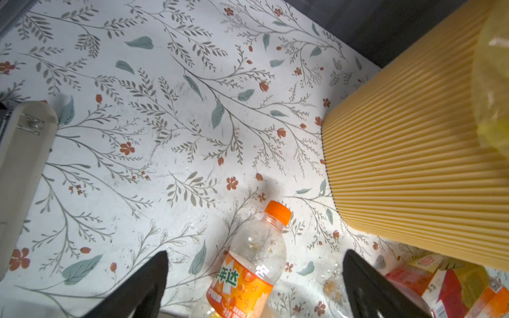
The bin at (413,154) is the target; the vertical direction the orange-label bottle at (253,272) needs to travel in the image is up.
For the orange-label bottle at (253,272) to get to the bin at (413,154), it must be dragged across the image to the right.
